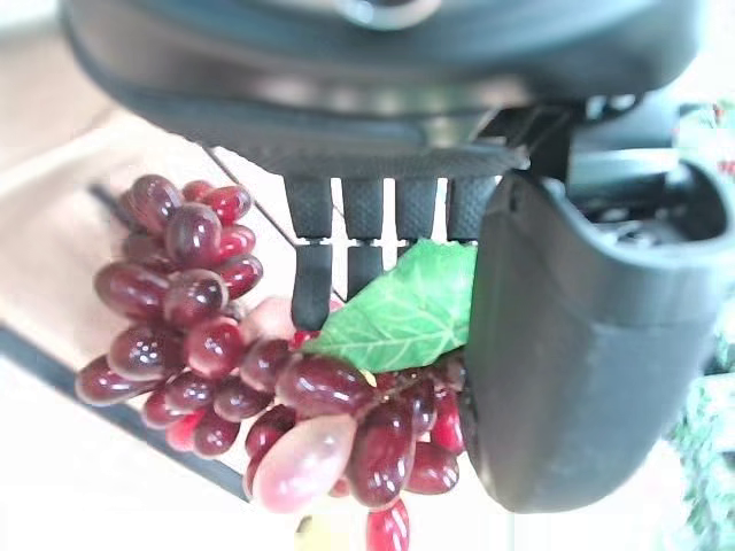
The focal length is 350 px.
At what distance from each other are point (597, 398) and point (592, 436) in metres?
0.011

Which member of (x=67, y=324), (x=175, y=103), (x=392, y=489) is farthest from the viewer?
(x=67, y=324)

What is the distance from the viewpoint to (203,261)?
14.1 cm

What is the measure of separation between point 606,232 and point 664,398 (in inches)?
1.38

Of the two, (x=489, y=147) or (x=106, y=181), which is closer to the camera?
(x=489, y=147)

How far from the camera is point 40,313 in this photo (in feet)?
0.436

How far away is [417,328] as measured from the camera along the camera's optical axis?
4.11 inches

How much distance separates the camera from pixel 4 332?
0.123 metres

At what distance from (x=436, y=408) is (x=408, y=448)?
0.022m

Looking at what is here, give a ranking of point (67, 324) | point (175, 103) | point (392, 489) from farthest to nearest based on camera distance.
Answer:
point (67, 324) → point (392, 489) → point (175, 103)

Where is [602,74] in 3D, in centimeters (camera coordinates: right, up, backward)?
(2.9, 2.8, -4.6)

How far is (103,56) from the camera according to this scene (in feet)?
0.153

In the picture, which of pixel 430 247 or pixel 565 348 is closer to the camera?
pixel 565 348

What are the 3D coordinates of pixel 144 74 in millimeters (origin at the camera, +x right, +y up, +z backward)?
(-33, 29, -48)

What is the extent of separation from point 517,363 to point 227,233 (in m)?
0.131

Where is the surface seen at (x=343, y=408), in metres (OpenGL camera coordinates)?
(-0.012, -0.036, -0.102)

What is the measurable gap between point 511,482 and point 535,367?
0.120 feet

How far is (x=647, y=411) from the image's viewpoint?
0.217 ft

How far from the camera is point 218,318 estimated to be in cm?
12.4

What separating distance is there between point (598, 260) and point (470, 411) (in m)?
0.054

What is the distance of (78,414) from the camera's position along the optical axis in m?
0.134

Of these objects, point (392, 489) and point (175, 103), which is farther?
point (392, 489)

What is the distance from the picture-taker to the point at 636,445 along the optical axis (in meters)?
0.072
